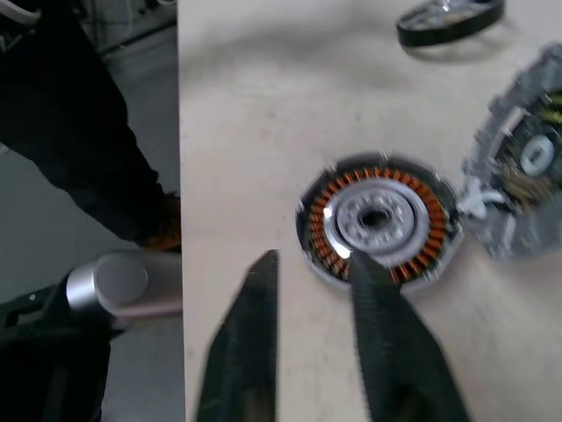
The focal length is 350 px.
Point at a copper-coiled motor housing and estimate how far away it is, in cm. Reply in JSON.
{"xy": [381, 206], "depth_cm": 20.1}
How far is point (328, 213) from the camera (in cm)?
20.7
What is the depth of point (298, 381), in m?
0.18
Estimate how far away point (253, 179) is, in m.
0.26
